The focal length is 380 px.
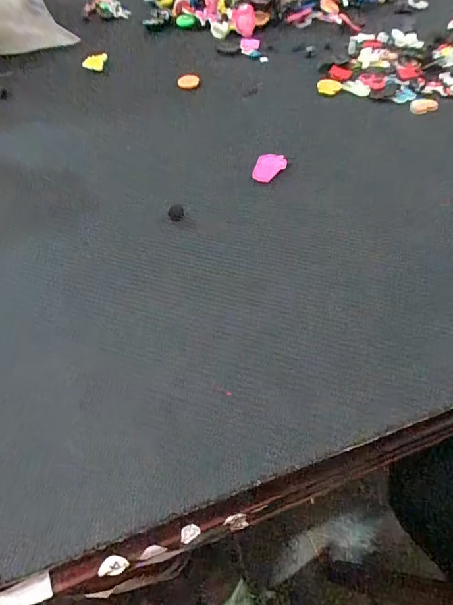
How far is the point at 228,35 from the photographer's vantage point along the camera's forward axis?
1.534 feet

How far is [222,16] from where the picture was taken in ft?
1.611

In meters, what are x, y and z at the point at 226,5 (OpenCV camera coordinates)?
(0.000, -0.381, 0.494)

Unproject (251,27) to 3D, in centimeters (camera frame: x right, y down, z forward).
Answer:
(3.0, -33.5, 46.9)

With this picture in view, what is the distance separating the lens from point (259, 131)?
0.432m

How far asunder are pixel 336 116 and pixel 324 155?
1.97 inches

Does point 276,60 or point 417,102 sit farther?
point 276,60

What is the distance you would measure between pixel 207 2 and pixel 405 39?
0.841 feet

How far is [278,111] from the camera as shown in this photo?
1.324ft

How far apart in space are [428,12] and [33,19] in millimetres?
473

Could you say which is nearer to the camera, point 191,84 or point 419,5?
point 191,84

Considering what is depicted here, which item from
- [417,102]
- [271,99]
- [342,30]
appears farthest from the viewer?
[342,30]

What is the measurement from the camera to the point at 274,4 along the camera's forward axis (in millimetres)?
488

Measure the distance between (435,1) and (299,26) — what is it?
0.578 ft

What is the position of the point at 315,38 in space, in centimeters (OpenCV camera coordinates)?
(10.3, -30.8, 44.9)

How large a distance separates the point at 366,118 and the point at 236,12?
0.243 meters

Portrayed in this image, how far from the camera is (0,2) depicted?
42.9cm

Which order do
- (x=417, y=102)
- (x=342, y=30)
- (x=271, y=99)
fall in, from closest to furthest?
1. (x=417, y=102)
2. (x=271, y=99)
3. (x=342, y=30)

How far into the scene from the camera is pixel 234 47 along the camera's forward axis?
0.447 meters

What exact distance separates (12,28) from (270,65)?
0.983 feet

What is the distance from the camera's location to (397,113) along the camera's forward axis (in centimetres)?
37.0

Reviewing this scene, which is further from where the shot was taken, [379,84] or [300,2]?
[300,2]

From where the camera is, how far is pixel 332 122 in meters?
0.389
